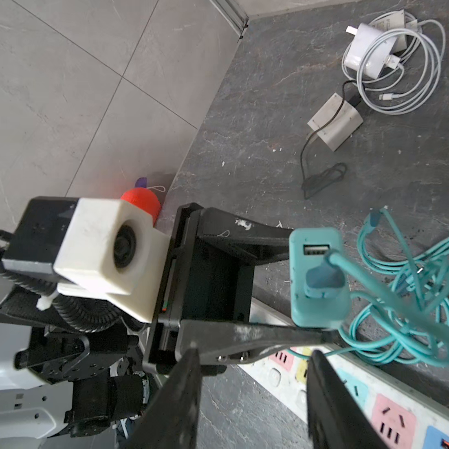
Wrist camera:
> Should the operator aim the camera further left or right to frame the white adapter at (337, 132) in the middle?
Right.
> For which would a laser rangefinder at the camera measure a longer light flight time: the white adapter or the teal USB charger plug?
The white adapter.
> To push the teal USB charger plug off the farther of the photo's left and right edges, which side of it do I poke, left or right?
Right.
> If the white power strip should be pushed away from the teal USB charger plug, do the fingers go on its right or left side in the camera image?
Left.
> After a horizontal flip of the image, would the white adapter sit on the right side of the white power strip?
Yes.
